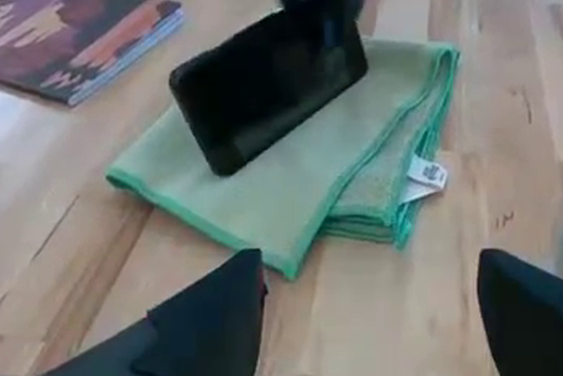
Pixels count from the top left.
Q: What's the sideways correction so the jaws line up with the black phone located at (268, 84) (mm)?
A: That's 49 mm to the left.
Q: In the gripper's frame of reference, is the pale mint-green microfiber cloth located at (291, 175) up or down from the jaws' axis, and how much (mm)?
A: Move the gripper 51 mm down.
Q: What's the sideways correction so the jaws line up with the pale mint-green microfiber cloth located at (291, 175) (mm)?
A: That's 35 mm to the left.
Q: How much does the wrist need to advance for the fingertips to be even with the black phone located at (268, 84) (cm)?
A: 23.9 cm ahead.
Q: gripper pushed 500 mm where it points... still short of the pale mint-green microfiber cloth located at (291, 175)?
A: no
